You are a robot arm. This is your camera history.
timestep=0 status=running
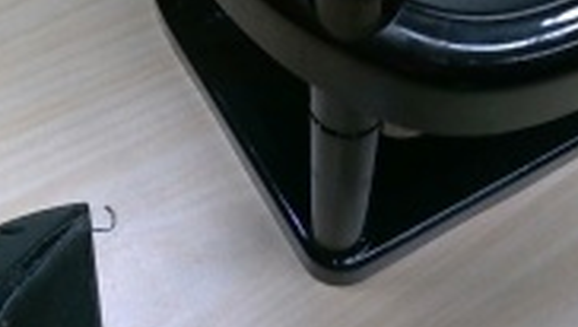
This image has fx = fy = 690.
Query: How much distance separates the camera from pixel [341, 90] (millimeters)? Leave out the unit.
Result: 126
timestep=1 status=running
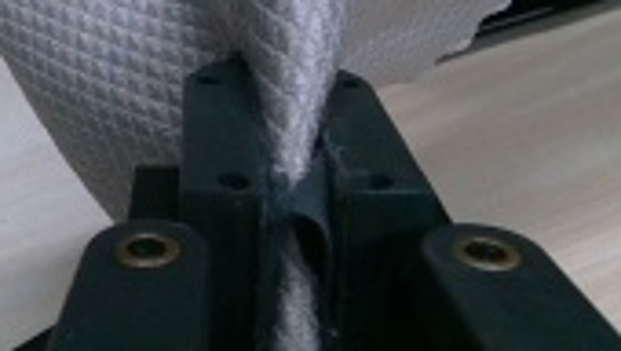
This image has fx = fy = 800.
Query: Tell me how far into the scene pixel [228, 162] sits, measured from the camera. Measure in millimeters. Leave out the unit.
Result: 84
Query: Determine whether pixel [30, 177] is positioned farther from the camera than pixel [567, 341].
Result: Yes.
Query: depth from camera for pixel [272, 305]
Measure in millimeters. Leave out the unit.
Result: 86
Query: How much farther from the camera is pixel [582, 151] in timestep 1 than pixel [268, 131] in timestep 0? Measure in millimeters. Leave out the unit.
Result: 37
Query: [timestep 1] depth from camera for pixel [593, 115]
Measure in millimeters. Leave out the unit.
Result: 263
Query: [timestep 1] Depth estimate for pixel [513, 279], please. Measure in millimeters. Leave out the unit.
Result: 73
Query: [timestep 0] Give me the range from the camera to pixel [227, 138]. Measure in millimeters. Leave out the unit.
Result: 230
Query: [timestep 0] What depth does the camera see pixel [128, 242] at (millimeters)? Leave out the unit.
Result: 216
